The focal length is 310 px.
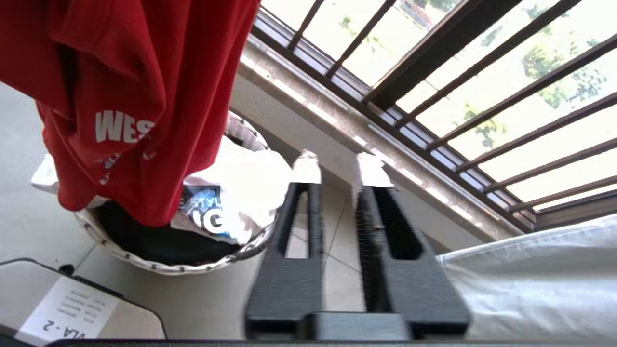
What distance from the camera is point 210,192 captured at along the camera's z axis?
58.0cm

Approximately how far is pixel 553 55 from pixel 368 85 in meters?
0.450

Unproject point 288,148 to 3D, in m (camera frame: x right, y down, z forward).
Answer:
(-0.075, -0.087, 1.062)

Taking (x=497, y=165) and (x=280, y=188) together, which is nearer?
(x=280, y=188)

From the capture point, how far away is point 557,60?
2.236 feet

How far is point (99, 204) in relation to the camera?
1.768 ft

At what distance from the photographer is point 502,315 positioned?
0.525 m

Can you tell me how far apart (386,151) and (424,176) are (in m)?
0.155

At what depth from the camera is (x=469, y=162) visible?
0.961 meters

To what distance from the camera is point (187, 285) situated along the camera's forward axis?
800mm

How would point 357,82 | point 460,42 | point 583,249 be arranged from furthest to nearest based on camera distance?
point 357,82
point 460,42
point 583,249

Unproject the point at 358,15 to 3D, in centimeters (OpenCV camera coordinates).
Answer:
(11.7, -39.1, 76.2)

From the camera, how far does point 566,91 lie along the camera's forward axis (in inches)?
28.53

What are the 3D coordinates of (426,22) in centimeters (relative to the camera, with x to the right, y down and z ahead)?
(27.8, -36.2, 73.9)

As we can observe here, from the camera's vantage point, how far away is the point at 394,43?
80.8 centimetres

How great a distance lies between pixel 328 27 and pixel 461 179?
2.000 ft

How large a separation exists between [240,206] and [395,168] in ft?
1.744

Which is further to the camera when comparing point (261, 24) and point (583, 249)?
point (261, 24)

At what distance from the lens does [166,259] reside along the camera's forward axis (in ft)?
1.749

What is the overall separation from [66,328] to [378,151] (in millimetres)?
804

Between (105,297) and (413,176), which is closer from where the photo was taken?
(105,297)

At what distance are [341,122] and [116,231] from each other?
616 mm

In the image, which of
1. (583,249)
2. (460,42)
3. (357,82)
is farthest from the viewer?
(357,82)
